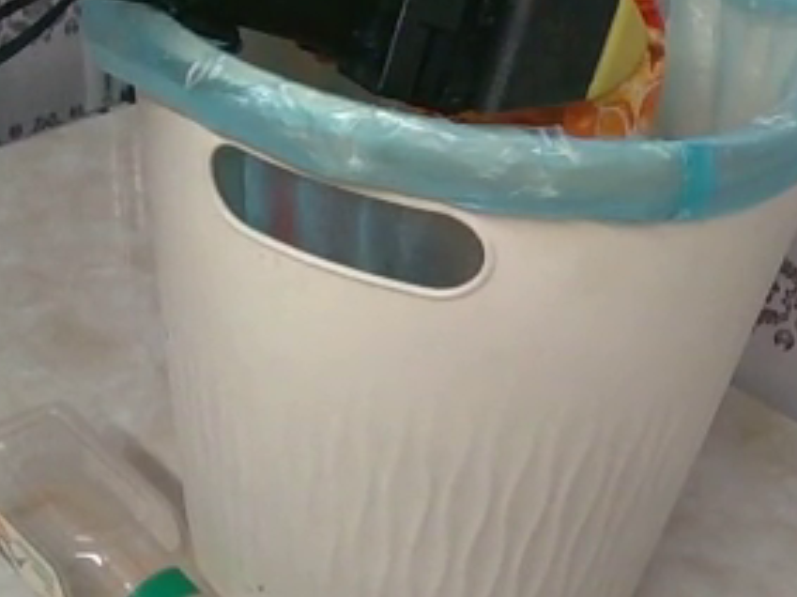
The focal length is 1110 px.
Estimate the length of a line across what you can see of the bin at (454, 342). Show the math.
Real size ≈ 22.9 cm
Edges: (169, 362), (792, 232)
Size in the image = √((792 − 169)² + (362 − 232)²) = 636 px
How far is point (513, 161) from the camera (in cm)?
28.9
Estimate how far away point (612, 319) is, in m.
0.33
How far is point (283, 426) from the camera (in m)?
0.38
